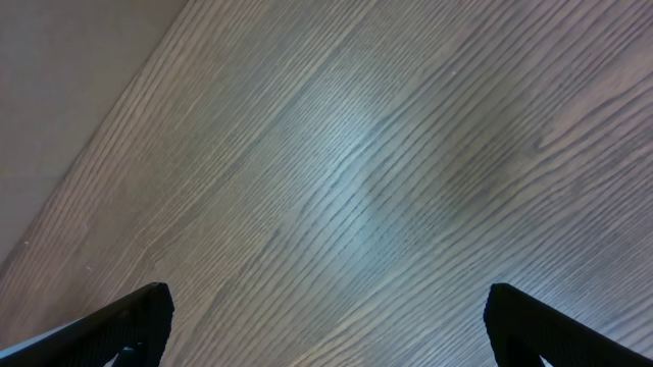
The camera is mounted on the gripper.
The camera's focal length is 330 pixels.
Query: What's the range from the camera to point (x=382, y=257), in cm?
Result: 34.6
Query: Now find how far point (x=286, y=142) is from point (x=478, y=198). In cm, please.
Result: 20.3
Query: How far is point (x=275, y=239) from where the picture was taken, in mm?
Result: 373
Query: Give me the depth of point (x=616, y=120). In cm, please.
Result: 28.7
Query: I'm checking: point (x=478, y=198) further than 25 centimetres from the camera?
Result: yes
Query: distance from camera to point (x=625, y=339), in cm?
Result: 30.1
